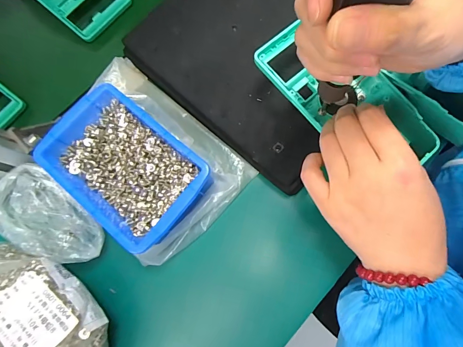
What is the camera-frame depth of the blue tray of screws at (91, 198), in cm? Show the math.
Edges: (68, 110), (181, 220)
Actual size across the line of sight ≈ 15.0 cm
Size in the image = √((181 − 68)² + (220 − 110)²) = 158 px
Focal length ≈ 320 px
Distance = focal length × actual size ÷ size in the image = 320 × 15.0 ÷ 158 = 30.4 cm
